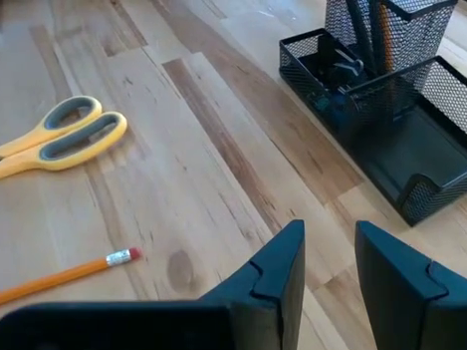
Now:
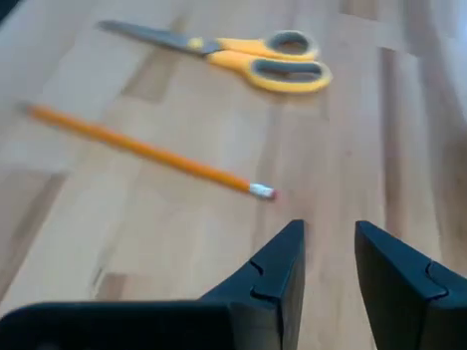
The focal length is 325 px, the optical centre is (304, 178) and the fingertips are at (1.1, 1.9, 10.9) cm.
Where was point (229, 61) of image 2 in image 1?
[15, 165]
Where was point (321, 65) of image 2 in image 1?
[110, 113]
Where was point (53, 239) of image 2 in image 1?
out of view
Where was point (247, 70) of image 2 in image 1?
[41, 161]
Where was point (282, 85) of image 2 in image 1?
[86, 152]
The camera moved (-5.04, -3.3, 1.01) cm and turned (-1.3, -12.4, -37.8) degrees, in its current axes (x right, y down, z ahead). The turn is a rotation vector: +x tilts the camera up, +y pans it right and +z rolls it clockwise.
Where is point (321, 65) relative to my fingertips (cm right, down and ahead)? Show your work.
Same point in image 1: (110, 113)
Lens distortion: small
Without the rotation = (110, 113) rotated by (1.3, 12.4, 37.8) degrees = (264, 34)
Parallax in x = 264 - 321 = -57 px
Pixels from centre = 264 - 304 = -40 px
Depth = (focal length * move right - pixels from centre * move ahead) / parallax = (325 * (-5.04) - (-40) * 1.01) / (-57) = (-1638 - (-40.4)) / (-57) = -1597.6 / (-57) = 28.0 cm
Right of the camera = (x - centre x) * depth / focal length = (321 - 304) * 28.0 / 325 = 1.5 cm
Down from the camera = (y - centre y) * depth / focal length = (65 - 178) * 28.0 / 325 = -9.7 cm
Offset = (right, down, depth) - fingertips = (1.5, -9.7, 28.0) - (1.1, 1.9, 10.9) = (0.4, -11.6, 17.1) cm
Between the fingers? no
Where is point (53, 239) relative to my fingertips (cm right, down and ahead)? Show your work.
Same point in image 1: out of view, so can't triangulate
Depth: about 18.6 cm
Right of the camera: about -14.6 cm
Down from the camera: about 3.5 cm
Offset = (right, down, depth) - fingertips = (-14.6, 3.5, 18.6) - (1.1, 1.9, 10.9) = (-15.7, 1.6, 7.7) cm
Between the fingers? no
